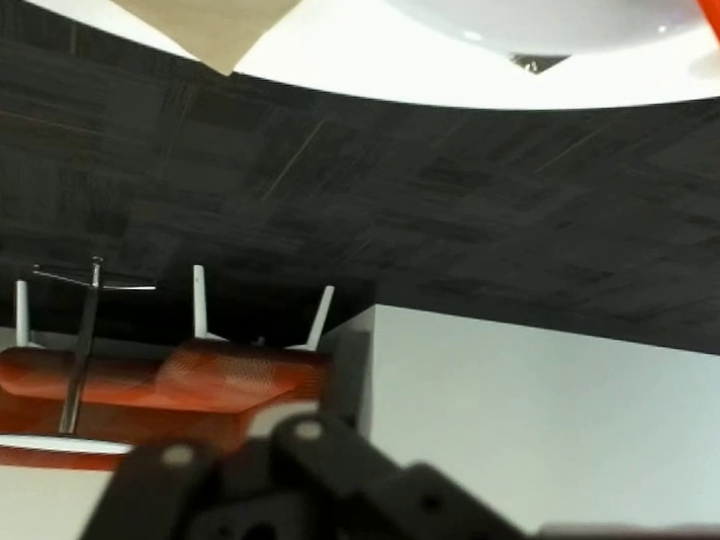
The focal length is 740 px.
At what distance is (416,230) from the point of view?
269.8 cm

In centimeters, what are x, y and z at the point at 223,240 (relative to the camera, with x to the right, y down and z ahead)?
(-52.9, -11.7, 297.2)

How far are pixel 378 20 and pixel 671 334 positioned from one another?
4151 mm

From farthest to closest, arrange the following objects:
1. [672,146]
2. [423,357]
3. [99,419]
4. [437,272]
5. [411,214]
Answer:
[99,419]
[423,357]
[437,272]
[411,214]
[672,146]

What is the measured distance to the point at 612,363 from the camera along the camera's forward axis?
4.244 m

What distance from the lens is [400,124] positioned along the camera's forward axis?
1903mm

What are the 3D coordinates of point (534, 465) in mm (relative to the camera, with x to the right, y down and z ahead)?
(948, 1064, 3955)

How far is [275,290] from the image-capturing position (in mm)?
3670

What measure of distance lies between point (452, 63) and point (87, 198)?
2.495m

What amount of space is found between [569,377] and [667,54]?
13.191ft

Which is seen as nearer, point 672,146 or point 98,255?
point 672,146

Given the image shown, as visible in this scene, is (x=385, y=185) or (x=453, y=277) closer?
(x=385, y=185)

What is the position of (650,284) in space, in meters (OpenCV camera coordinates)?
(1.266, 0.064, 3.140)

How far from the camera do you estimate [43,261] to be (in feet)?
11.247

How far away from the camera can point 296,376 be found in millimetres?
3747

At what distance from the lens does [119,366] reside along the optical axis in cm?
415.8

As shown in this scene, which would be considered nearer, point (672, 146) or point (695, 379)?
point (672, 146)

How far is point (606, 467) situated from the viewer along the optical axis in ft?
13.444

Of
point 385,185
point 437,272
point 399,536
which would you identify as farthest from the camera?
point 437,272

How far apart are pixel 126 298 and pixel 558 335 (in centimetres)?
235.3

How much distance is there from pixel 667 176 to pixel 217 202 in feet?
4.777

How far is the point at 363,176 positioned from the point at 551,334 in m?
2.270

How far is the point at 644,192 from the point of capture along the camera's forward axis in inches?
87.67
